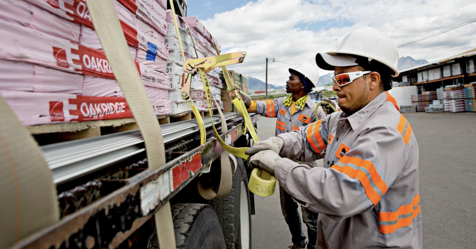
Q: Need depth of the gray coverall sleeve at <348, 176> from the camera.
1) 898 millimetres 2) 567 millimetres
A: 1
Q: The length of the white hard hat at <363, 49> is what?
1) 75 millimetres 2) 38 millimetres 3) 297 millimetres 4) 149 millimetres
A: 3
